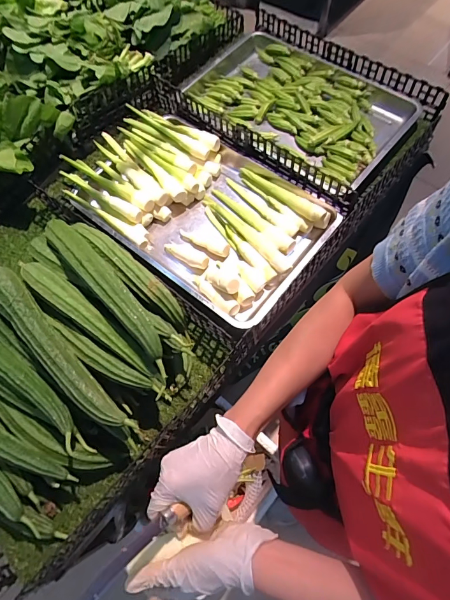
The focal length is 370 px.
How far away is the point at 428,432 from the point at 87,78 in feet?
3.189

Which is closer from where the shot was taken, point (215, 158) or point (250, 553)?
point (250, 553)

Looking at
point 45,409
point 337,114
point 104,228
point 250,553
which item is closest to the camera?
point 250,553

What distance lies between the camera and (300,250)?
0.902 metres

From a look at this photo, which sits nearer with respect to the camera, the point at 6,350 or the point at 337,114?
the point at 6,350

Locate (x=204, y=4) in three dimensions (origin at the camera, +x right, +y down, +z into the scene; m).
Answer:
(-0.054, -0.799, 0.986)

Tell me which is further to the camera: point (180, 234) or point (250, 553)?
point (180, 234)

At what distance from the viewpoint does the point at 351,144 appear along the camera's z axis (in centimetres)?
90.3

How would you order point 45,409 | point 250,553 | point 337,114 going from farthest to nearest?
point 337,114
point 45,409
point 250,553

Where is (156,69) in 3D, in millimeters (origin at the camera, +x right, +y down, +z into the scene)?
(-177, -598, 946)

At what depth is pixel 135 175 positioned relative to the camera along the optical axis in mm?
899

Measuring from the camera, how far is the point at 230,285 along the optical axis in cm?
75.7

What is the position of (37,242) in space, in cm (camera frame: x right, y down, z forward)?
(-36.1, -11.0, 70.5)

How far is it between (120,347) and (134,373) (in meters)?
0.052

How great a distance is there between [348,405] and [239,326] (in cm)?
39.8

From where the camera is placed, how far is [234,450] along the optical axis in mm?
387

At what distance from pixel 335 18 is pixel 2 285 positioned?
2476 millimetres

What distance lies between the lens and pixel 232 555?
0.363 meters

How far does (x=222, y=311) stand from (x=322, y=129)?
1.791ft

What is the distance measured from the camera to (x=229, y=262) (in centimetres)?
85.1

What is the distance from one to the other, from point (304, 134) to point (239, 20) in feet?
1.275

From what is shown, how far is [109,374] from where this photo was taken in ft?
2.079

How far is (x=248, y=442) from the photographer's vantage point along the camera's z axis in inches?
15.41
